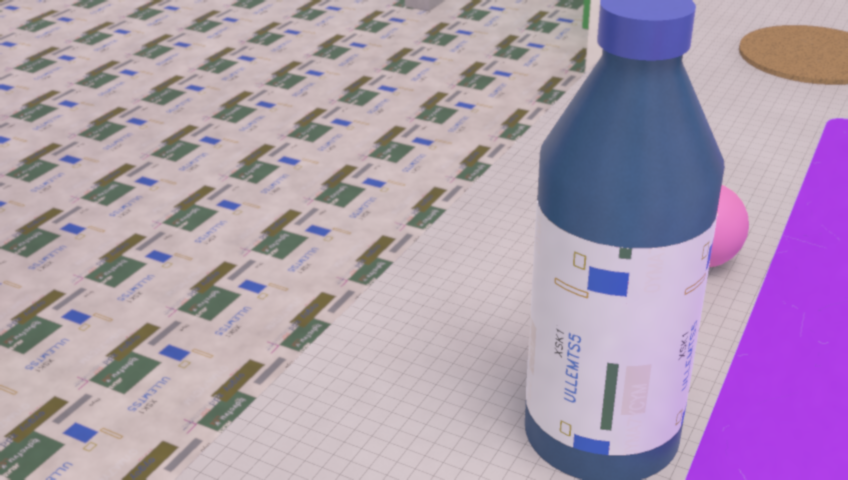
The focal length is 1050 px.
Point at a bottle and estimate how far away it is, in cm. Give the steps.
Position in the image: (622, 252)
Edge pixels: (535, 233), (712, 244)
Size in pixels = sqrt((712 - 535)^2 + (244 - 233)^2) = 177 px
True size: about 6.0 cm
Depth = focal length * true size / size in pixels = 1050 * 6.0 / 177 = 35.6 cm
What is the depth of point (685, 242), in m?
0.35
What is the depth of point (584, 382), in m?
0.38
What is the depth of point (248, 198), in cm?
242.0
